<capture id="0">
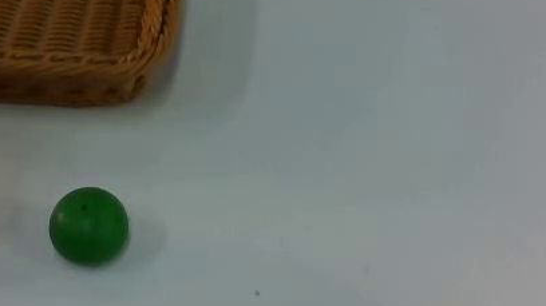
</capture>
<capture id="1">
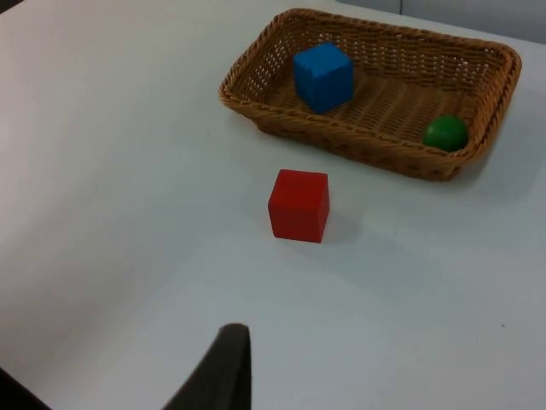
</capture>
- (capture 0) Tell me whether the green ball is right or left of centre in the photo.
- left
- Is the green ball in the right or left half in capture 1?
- right
